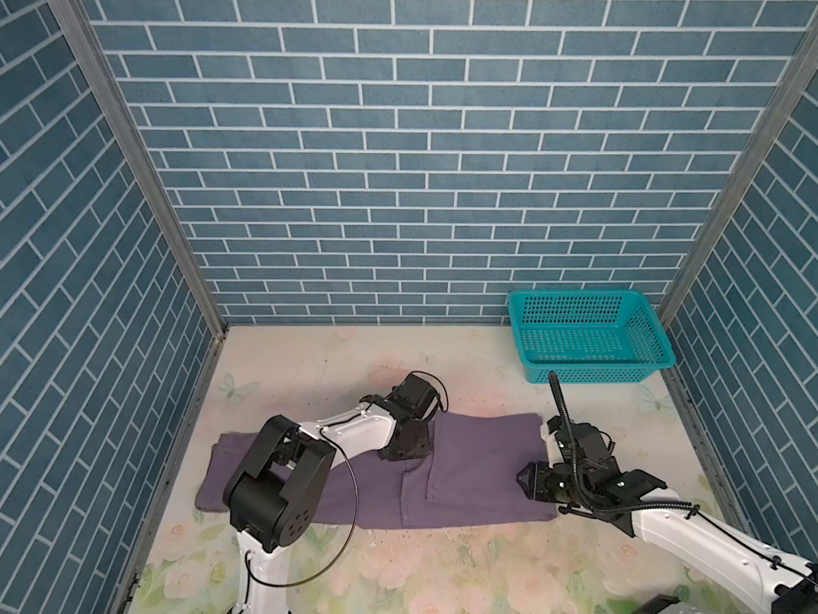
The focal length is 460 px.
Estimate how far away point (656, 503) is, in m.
0.580
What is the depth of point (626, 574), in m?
0.844
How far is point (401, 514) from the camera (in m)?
0.881
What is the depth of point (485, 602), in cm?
80.8
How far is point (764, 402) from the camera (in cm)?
89.5
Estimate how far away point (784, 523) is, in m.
0.855
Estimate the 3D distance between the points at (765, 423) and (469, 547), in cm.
62.2
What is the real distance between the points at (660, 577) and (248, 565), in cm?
71.4
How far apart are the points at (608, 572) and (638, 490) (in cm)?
32.1
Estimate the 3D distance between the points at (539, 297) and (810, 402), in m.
0.589
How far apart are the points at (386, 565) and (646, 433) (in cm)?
64.1
